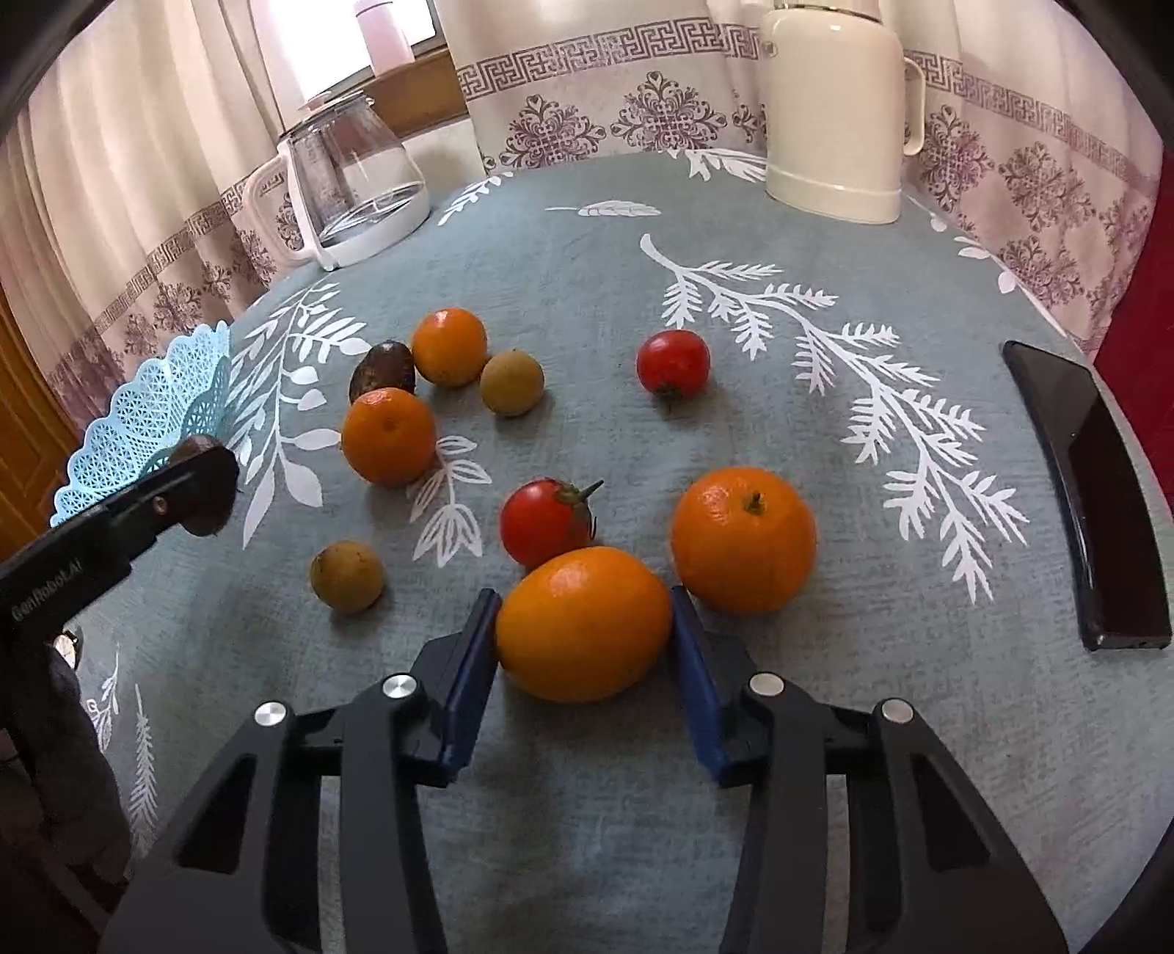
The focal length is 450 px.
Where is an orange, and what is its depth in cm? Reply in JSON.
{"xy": [585, 624], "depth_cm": 9.4}
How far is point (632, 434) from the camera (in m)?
0.168
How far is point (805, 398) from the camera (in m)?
0.161
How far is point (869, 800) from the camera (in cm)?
4.9
